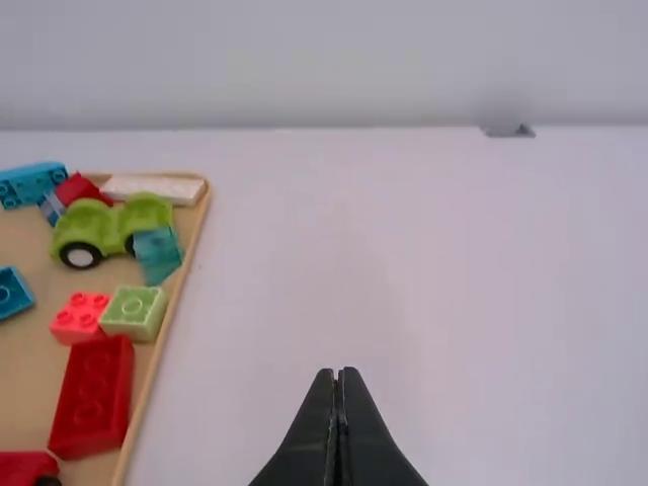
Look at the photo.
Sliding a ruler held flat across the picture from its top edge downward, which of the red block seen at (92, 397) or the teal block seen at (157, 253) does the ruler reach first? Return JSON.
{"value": "the teal block"}
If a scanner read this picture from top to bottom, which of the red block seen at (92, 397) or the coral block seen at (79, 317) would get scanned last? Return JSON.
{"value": "the red block"}
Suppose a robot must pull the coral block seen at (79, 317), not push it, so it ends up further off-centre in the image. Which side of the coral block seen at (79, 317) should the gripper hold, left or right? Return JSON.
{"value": "left"}
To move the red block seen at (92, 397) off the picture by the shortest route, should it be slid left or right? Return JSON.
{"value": "left"}
